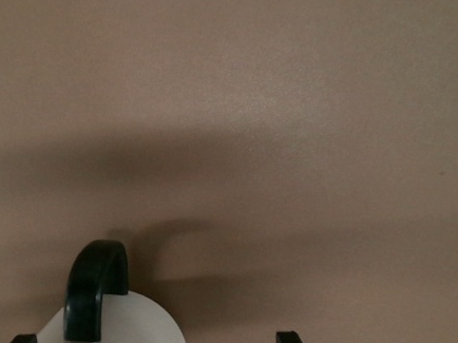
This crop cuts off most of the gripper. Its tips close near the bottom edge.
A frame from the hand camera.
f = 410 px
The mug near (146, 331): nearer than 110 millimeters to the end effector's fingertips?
Yes.
